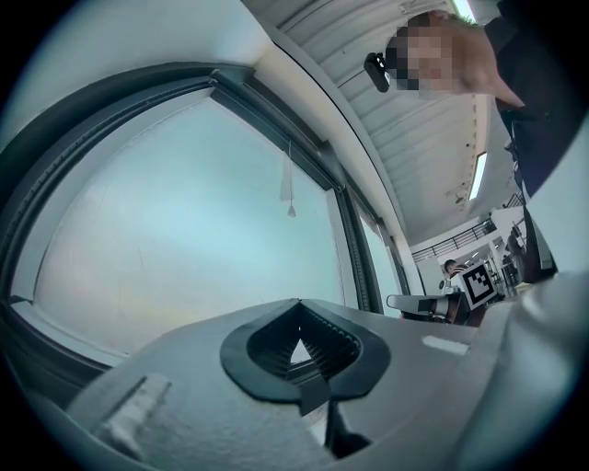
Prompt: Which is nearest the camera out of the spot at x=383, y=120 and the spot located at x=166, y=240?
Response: the spot located at x=166, y=240

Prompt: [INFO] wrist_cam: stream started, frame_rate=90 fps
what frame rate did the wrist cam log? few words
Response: 90 fps

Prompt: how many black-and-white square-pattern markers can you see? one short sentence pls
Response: There is one marker in view.

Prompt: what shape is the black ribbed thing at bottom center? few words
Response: like a spade, pointed at the top

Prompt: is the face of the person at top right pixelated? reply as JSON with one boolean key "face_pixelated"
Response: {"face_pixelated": true}

